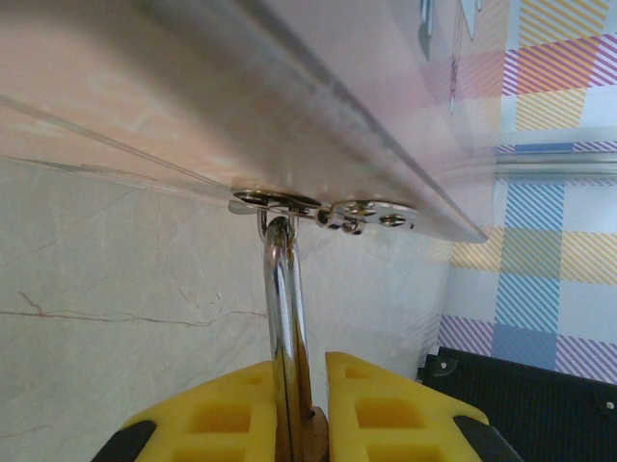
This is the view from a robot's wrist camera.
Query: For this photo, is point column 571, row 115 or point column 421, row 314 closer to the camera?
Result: Point column 421, row 314
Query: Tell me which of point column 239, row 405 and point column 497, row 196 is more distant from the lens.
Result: Point column 497, row 196
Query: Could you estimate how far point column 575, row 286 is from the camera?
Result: 59.6 cm
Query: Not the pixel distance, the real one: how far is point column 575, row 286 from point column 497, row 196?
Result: 20.3 cm
